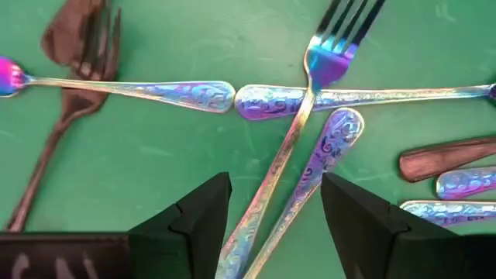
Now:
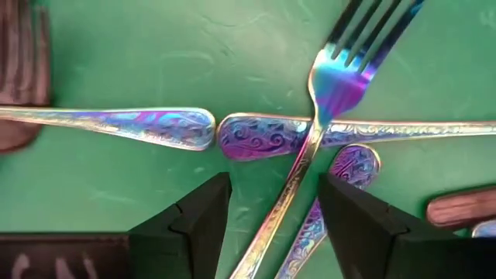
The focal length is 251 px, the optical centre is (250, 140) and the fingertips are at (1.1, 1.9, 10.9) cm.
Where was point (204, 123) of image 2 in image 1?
[226, 92]
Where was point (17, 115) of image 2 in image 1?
[90, 86]
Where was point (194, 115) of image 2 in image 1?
[219, 86]
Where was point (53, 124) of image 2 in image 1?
[117, 93]
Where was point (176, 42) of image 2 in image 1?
[206, 33]
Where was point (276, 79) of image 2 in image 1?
[279, 58]
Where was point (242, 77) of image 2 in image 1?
[254, 58]
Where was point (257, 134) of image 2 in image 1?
[265, 100]
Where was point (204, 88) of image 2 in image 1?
[226, 66]
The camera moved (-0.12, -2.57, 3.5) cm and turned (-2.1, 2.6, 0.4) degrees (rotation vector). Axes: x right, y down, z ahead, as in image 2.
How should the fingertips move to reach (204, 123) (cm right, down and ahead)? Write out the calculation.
Match in image 1: (226, 92)
Lens distortion: small
Without the rotation = (226, 92) rotated by (2.1, -2.6, -0.4) degrees = (214, 82)
Shift in y = 82 - 123 = -41 px
Pixels from centre = 82 - 140 = -58 px
Depth = (focal length · move down - pixels from centre · move ahead) / shift = (251 · (-2.57) - (-58) · 3.5) / (-41) = (-645.07 - (-203)) / (-41) = -442.07 / (-41) = 10.8 cm
Right of the camera = (x - centre x) · depth / focal length = (204 - 250) · 10.8 / 251 = -2.0 cm
Down from the camera = (y - centre y) · depth / focal length = (123 - 140) · 10.8 / 251 = -0.7 cm
From the fingertips = (right, down, depth) - fingertips = (-2.0, -0.7, 10.8) - (1.1, 1.9, 10.9) = (-3.1, -2.6, -0.1) cm
Would the fingertips close on that exact spot? no
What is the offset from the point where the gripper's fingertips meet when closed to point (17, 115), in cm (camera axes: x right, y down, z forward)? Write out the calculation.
Match in image 1: (90, 86)
Lens distortion: small
Without the rotation = (90, 86) rotated by (2.1, -2.6, -0.4) degrees = (72, 76)
Shift in x = 72 - 17 = 55 px
Pixels from centre = 72 - 250 = -178 px
Depth = (focal length · move right - pixels from centre · move ahead) / shift = (251 · (-0.12) - (-178) · 3.5) / 55 = (-30.12 - (-623)) / 55 = 592.88 / 55 = 10.8 cm
Right of the camera ≈ -10.2 cm
Down from the camera ≈ -1.1 cm
From the fingertips = (right, down, depth) - fingertips = (-10.2, -1.1, 10.8) - (1.1, 1.9, 10.9) = (-11.3, -3.0, -0.1) cm
Would the fingertips close on that exact spot? no
